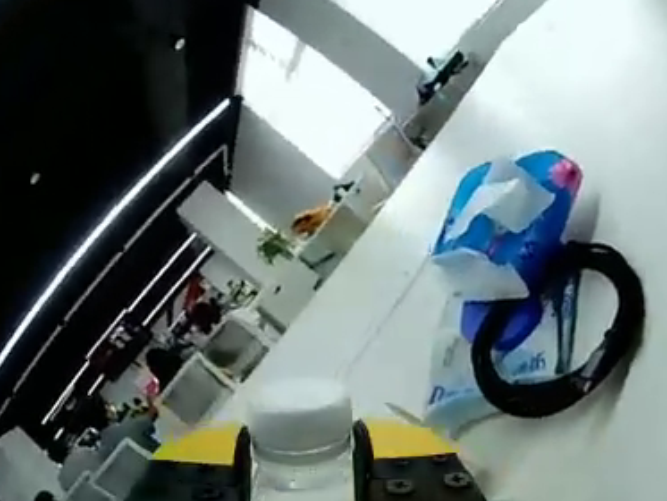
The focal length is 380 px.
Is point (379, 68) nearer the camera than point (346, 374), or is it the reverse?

point (346, 374)

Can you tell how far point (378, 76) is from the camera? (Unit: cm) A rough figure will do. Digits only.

328

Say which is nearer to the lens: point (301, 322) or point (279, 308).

point (301, 322)

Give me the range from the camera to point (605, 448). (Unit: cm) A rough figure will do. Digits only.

13

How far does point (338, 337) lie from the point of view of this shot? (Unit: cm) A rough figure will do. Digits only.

64

